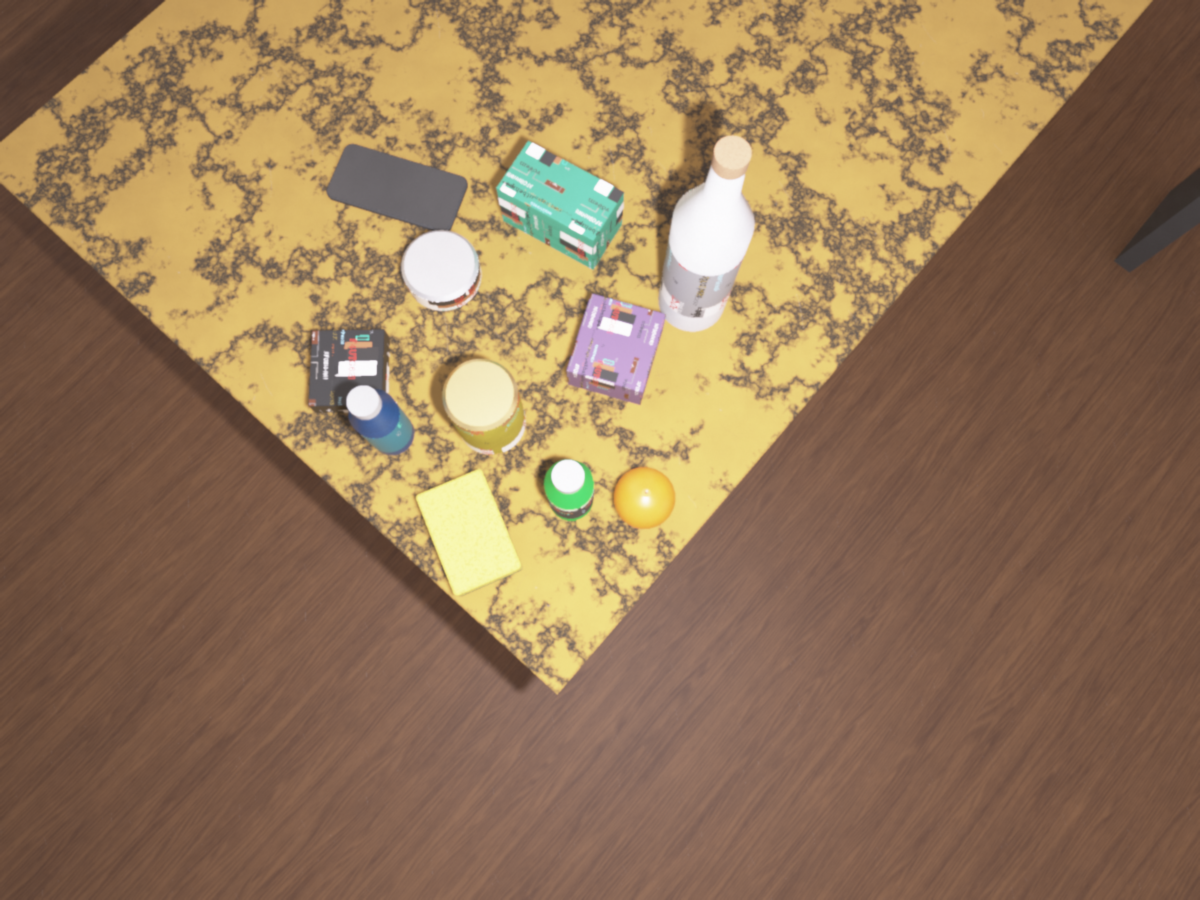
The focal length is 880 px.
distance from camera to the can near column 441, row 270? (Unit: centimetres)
96.5
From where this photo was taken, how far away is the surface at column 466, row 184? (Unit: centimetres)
101.9
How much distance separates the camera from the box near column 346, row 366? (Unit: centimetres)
94.6
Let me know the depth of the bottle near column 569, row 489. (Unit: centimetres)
82.1
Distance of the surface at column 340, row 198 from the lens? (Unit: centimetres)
101.3
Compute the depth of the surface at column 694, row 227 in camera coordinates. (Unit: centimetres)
78.9
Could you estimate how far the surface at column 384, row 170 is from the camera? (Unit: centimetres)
102.2
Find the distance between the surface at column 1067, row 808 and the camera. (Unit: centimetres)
148.8
